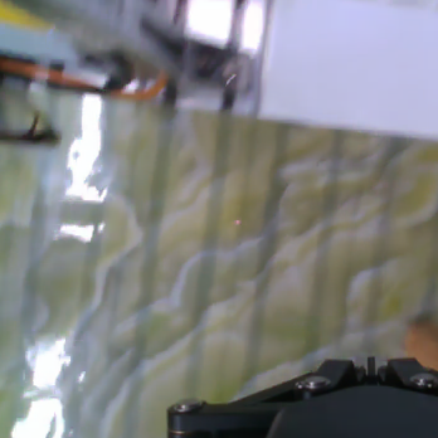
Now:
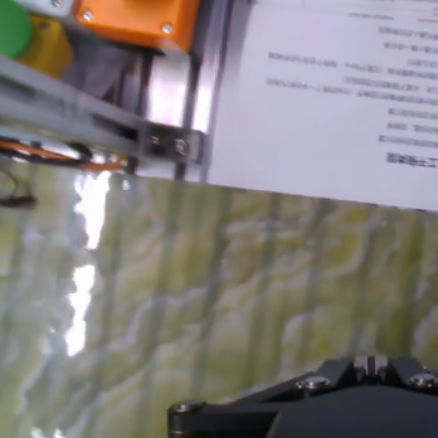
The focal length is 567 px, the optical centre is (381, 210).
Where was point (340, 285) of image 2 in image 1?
[414, 234]
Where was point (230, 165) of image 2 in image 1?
[286, 94]
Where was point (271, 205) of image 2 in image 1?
[333, 143]
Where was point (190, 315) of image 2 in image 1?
[244, 270]
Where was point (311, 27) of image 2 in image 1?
out of view
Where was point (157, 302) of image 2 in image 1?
[206, 256]
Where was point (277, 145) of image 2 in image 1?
[339, 72]
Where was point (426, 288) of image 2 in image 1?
out of view
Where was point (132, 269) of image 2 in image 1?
[175, 218]
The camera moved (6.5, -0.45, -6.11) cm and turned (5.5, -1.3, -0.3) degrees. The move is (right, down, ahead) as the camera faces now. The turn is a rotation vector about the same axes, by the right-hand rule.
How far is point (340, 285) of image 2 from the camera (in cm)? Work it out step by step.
In image 1: (414, 234)
Lens distortion: small
With the camera's turn undone = (414, 234) rotated by (-5.5, 1.3, 0.3) degrees = (427, 289)
Shift in x = 427 - 340 = 87 px
Pixels from centre = 427 - 381 = 46 px
Depth = (focal length * move right - pixels from centre * move ahead) / shift = (567 * 6.5 - 46 * (-6.11)) / 87 = (3685.5 - (-281.06)) / 87 = 3966.56 / 87 = 45.6 cm
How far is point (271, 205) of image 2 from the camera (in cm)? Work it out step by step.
In image 1: (333, 143)
Lens distortion: small
With the camera's turn undone = (333, 143) rotated by (-5.5, 1.3, 0.3) degrees = (346, 198)
Shift in x = 346 - 271 = 75 px
Pixels from centre = 346 - 381 = -35 px
Depth = (focal length * move right - pixels from centre * move ahead) / shift = (567 * 6.5 - (-35) * (-6.11)) / 75 = (3685.5 - 213.85) / 75 = 3471.65 / 75 = 46.3 cm
